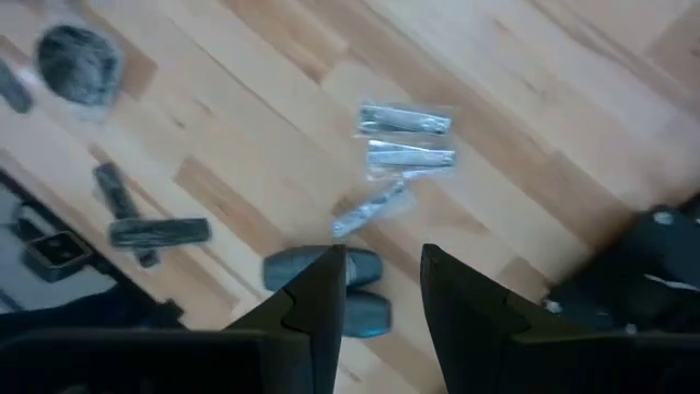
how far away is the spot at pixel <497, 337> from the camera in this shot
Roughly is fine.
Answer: 0.06 metres
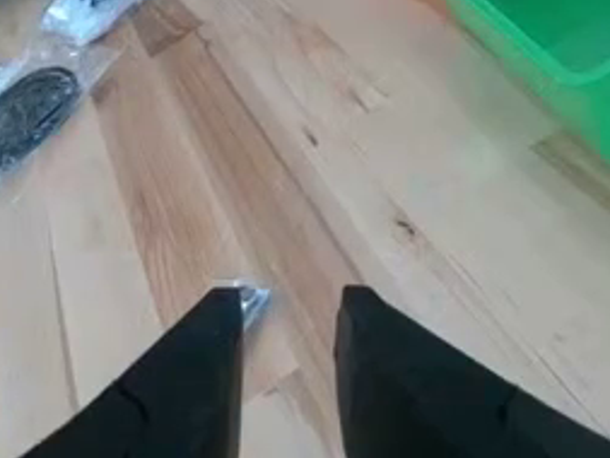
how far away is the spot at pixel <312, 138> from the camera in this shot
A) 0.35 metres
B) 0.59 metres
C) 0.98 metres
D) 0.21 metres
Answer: A)
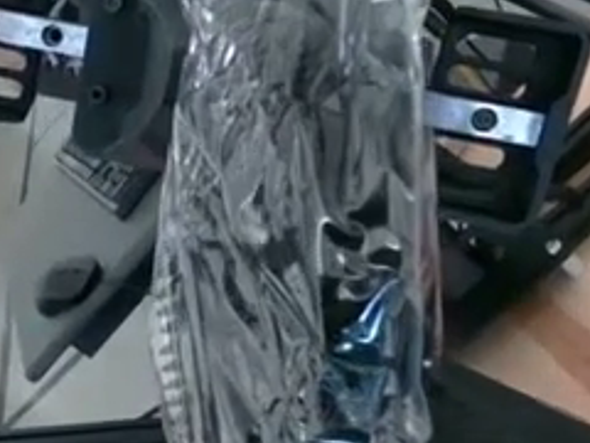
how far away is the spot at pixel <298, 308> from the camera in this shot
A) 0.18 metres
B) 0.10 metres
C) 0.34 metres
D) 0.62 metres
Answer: B)
